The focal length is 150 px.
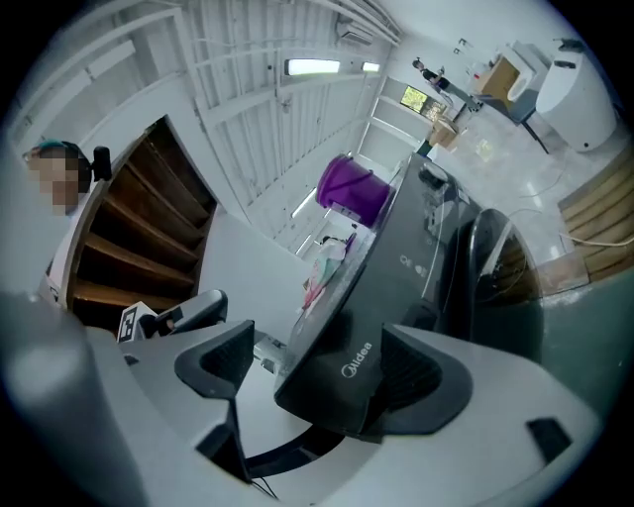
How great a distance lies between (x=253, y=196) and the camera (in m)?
2.411

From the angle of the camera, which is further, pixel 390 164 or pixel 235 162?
pixel 390 164

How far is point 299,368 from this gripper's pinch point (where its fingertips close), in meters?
0.085

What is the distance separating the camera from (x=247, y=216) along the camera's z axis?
87.61 inches

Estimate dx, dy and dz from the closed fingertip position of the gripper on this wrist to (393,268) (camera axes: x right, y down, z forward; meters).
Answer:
(0.107, -0.030, 0.076)

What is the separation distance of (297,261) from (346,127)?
441.0 centimetres

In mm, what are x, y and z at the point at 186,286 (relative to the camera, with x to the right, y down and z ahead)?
(-1335, 360, 1232)

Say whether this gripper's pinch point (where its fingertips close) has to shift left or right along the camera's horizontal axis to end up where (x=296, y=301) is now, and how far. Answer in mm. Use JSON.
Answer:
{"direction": "left", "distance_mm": 216}

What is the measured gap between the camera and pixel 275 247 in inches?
69.88

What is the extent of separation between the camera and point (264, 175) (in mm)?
2370

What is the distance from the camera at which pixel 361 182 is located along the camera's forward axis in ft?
1.124

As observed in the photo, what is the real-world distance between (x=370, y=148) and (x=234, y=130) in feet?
16.445

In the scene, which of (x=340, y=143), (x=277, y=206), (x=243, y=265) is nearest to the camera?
(x=243, y=265)

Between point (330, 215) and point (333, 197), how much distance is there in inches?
236.45

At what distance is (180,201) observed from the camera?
111.9 cm

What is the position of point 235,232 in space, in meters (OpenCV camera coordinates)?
(-1.012, -0.240, 1.715)

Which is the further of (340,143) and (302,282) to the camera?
(340,143)

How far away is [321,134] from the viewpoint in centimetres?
300.5

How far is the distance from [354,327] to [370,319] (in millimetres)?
22

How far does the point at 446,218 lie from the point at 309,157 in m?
3.735

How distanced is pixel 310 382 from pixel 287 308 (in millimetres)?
1514

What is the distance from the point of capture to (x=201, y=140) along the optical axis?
937mm

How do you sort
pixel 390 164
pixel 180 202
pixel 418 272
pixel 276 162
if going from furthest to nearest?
pixel 390 164 → pixel 276 162 → pixel 180 202 → pixel 418 272

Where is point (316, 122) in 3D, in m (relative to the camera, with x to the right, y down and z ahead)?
(-0.013, -2.706, 2.564)

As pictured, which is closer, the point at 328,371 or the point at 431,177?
the point at 328,371

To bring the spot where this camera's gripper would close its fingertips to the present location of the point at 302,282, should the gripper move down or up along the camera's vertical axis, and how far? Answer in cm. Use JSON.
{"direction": "down", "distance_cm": 30.1}

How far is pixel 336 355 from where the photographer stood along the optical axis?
146 mm
